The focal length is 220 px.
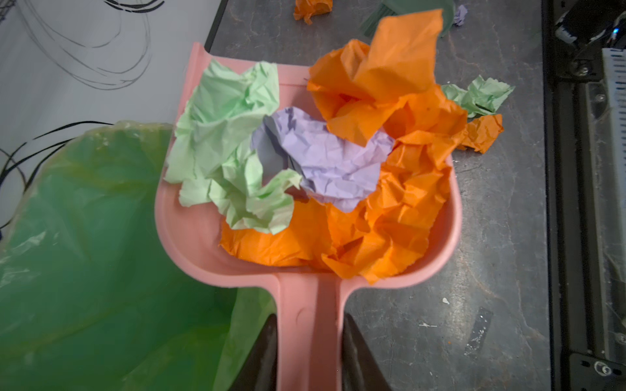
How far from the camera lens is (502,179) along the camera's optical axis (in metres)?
0.37

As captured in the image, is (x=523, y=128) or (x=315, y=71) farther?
(x=523, y=128)

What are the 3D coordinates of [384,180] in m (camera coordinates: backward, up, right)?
(-0.099, 0.008, 0.034)

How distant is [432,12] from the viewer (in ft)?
0.26

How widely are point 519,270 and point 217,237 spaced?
0.44 metres

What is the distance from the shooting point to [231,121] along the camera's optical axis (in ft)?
0.28

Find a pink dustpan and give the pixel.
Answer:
[189, 230]

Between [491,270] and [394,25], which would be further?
[491,270]

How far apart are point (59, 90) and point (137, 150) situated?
1.051 ft

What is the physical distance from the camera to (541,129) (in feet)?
1.24

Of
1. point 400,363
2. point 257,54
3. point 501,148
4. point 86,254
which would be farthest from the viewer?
point 257,54

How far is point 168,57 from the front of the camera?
1.594 feet

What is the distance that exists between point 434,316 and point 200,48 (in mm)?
413

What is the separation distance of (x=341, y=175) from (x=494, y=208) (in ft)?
1.29

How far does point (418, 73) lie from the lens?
7.4cm

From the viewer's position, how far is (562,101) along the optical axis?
381mm

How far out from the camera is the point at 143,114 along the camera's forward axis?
1.502ft

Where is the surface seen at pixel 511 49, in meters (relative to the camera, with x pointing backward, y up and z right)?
(-0.420, 0.270, 0.388)
